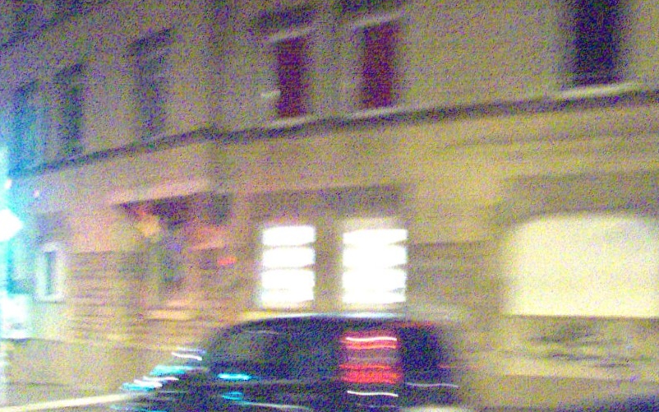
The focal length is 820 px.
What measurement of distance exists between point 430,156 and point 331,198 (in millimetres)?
1908

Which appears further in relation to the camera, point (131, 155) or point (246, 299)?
point (131, 155)

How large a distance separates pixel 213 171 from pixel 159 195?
5.25 ft

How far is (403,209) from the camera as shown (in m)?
12.9

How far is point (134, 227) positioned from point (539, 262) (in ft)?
29.2

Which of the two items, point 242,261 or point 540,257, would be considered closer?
point 540,257

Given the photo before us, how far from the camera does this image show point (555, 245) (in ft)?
38.5

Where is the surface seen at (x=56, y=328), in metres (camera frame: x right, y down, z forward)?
(-6.15, 2.73, 19.00)

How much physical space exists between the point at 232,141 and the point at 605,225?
6.73 m

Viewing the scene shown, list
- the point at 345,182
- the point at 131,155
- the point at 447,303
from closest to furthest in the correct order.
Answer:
the point at 447,303 → the point at 345,182 → the point at 131,155

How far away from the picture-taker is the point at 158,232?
16789 mm

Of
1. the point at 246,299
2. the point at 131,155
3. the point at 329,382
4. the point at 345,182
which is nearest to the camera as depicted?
the point at 329,382

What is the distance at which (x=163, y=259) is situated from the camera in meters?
16.7

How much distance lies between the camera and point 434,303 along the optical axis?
40.7 feet

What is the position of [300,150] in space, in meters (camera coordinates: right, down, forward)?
(-0.46, -0.88, 14.10)

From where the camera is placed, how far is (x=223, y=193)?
14839mm

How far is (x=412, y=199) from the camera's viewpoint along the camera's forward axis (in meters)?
12.8

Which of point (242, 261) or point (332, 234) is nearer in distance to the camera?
point (332, 234)

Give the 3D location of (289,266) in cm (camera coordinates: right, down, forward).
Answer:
(-68, 104, 1448)

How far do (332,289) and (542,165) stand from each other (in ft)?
13.1

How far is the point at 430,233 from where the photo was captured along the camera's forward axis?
12543 mm

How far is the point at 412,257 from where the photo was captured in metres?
12.7

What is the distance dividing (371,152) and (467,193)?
1.82 metres
